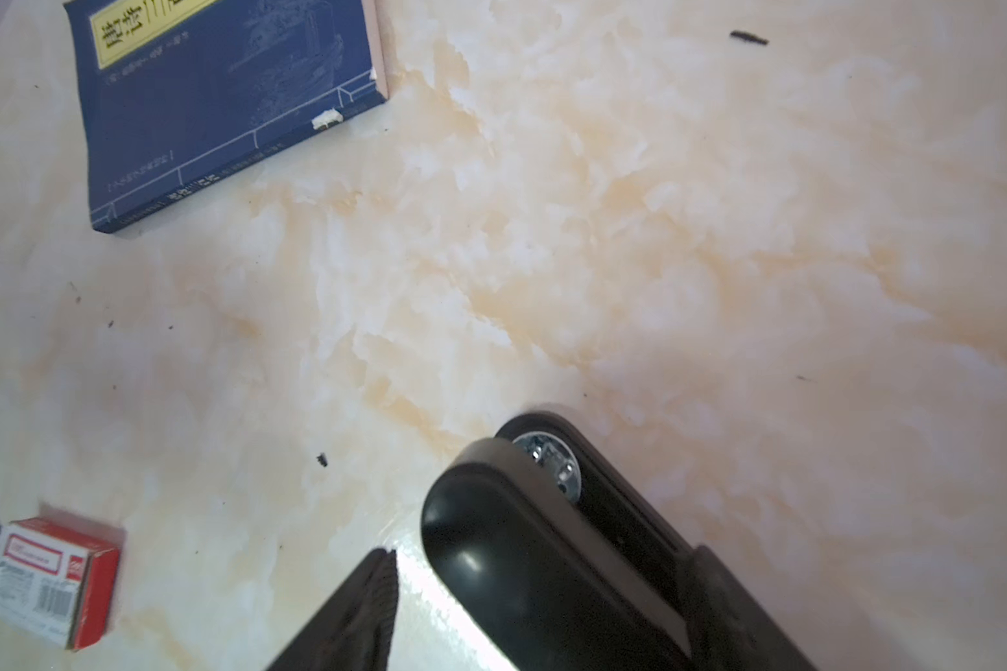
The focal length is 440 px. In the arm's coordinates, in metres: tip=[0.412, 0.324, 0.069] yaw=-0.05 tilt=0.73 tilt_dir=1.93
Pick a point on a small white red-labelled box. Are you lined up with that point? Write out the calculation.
Small white red-labelled box: pixel (52, 569)
Spot straight below the gripper: (529, 572)
Gap right in the image: about -0.252 m
Gap up in the image: about -0.035 m
Image right, in the arm's axes = (cos(yaw), sin(yaw)) = (cos(-0.05), sin(-0.05)) = (0.999, -0.050)
Image up, in the arm's axes = (-sin(yaw), cos(yaw)) = (0.050, 0.999)
Move = gap right * image right + gap up * image up = -0.252 * (0.999, -0.050) + (-0.035) * (0.050, 0.999) = (-0.253, -0.022) m
New position = tip + move = (0.412, 0.324) + (-0.253, -0.022) = (0.159, 0.302) m
Distance to move = sqrt((-0.253)^2 + (-0.022)^2) = 0.254 m
Lined up (within 0.02 m)? 0.254 >= 0.02, so no
